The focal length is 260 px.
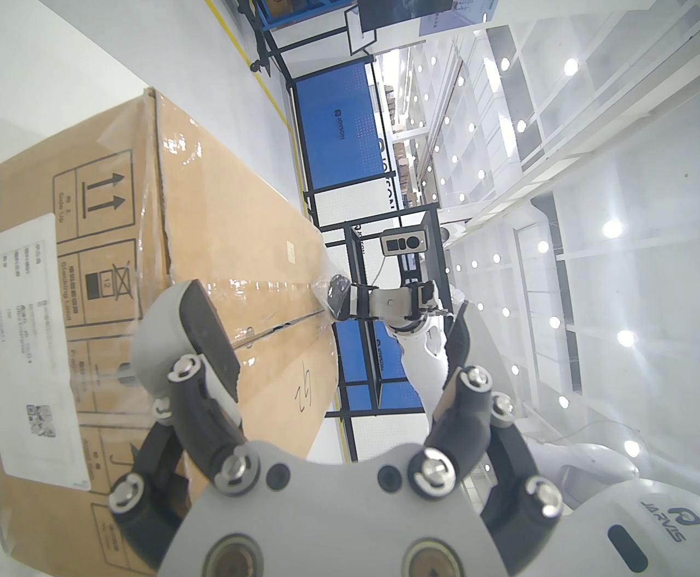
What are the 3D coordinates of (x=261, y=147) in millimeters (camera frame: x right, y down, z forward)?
(-642, -1278, 2255)

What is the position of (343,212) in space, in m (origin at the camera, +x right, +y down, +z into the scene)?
(0.112, -0.990, 3.222)

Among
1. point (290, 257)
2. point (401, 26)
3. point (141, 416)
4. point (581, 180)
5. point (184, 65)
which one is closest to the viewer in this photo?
point (141, 416)

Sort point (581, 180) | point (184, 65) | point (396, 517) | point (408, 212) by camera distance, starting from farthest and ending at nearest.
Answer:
1. point (581, 180)
2. point (184, 65)
3. point (408, 212)
4. point (396, 517)

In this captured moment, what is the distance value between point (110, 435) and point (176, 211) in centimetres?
10.3

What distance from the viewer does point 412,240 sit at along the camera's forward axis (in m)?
0.368

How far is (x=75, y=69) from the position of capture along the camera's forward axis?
0.684 feet

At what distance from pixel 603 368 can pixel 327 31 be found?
219.35 inches

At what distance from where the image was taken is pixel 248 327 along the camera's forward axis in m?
0.163

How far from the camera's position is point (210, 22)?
162.2 centimetres

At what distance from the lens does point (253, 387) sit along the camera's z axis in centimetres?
15.9

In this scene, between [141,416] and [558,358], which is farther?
[558,358]

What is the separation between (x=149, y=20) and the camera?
110.7cm

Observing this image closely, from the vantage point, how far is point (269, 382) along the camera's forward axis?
184mm

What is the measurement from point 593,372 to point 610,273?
5.302 ft

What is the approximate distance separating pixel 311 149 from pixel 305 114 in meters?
0.466

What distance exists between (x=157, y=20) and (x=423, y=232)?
180.7 cm

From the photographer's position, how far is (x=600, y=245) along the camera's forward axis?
3928 millimetres

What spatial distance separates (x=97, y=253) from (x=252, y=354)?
95 millimetres

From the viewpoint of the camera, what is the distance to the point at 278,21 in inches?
92.73

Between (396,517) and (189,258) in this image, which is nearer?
(396,517)

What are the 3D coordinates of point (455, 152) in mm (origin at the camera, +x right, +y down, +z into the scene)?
(2455, -2858, 5208)
